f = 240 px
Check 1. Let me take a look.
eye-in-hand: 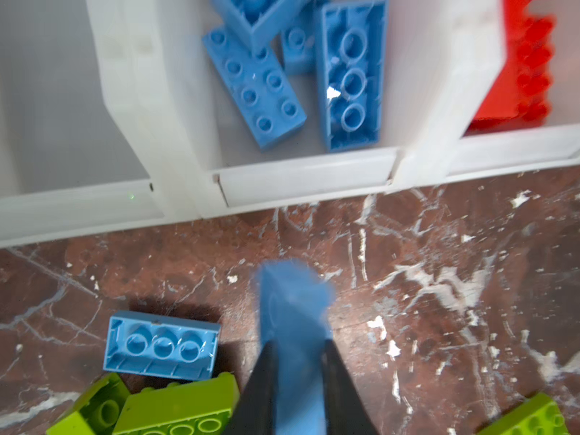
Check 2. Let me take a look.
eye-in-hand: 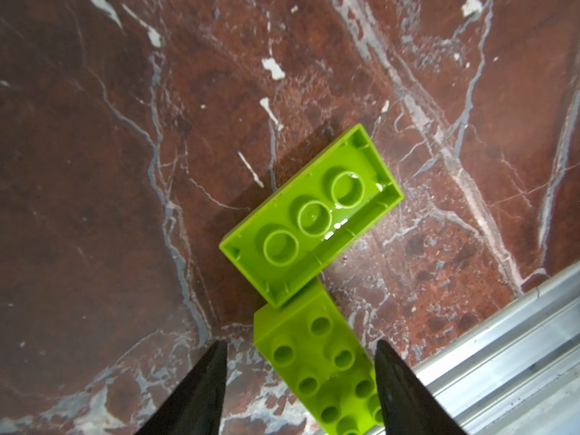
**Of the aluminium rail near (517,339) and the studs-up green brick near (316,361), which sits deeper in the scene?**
The aluminium rail

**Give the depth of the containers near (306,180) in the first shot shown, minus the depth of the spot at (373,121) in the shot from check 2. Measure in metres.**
0.026 m

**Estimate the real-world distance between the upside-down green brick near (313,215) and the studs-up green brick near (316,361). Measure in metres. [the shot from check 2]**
0.051 m

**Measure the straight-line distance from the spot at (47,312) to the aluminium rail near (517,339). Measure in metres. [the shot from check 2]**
0.223 m

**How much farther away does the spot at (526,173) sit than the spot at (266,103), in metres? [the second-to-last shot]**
0.039 m

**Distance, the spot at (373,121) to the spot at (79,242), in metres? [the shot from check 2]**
0.121 m

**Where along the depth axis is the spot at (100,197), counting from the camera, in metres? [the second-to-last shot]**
0.116 m

